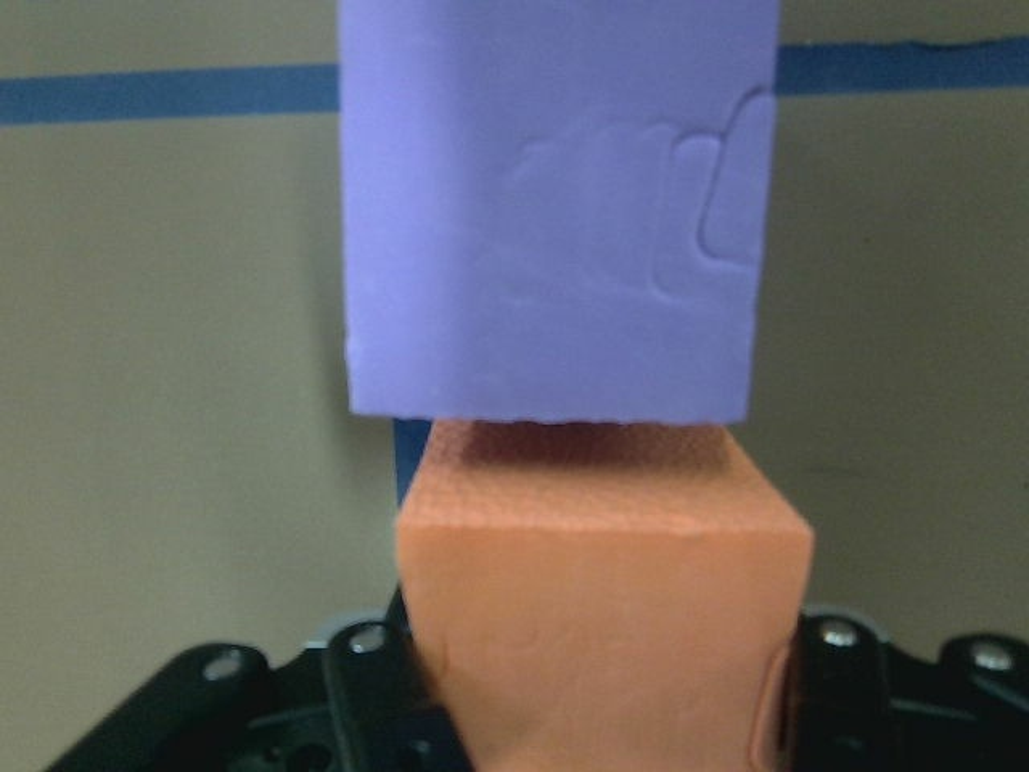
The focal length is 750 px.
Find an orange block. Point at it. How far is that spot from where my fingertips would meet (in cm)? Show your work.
Where the fingertips would meet: pixel (581, 566), depth ~ 15.9 cm
Orange block: pixel (603, 620), depth ~ 10.3 cm
Forward = object depth - fingertip depth = 10.3 - 15.9 = -5.6 cm
Right of the fingertips ~ -0.1 cm
Down from the fingertips ~ -0.6 cm
Total distance = sqrt(forward**2 + right**2 + down**2) = sqrt((-5.6)**2 + (-0.1)**2 + (-0.6)**2) = 5.6 cm
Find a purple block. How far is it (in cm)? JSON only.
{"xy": [555, 209], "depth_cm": 9.8}
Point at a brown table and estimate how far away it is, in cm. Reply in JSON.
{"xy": [177, 402], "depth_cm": 17.5}
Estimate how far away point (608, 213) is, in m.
0.098
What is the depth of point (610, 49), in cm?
9.4
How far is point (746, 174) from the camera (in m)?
0.097
